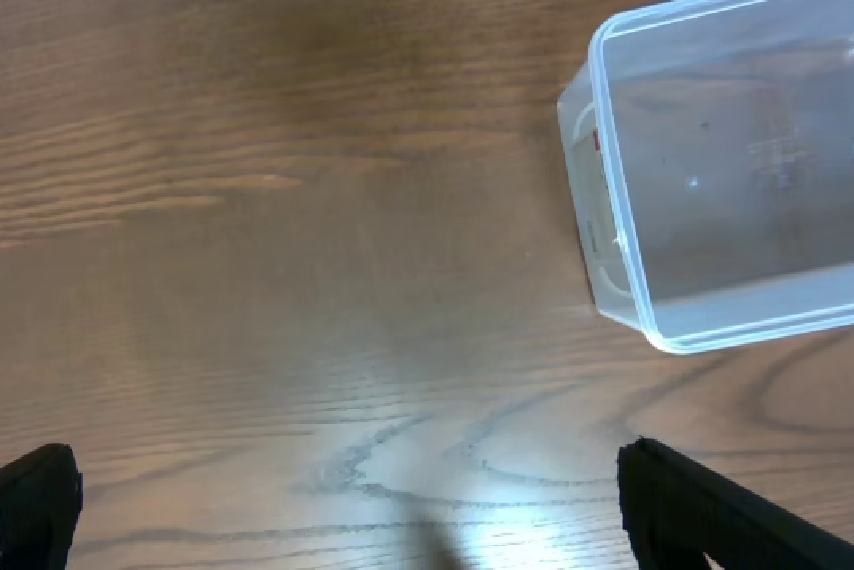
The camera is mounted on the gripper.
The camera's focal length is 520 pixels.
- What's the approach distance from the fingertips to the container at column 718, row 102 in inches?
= 12.3
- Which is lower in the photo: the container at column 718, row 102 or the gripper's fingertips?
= the gripper's fingertips
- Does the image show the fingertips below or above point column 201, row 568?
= above
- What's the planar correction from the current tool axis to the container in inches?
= right by 9.7 / up by 1.1
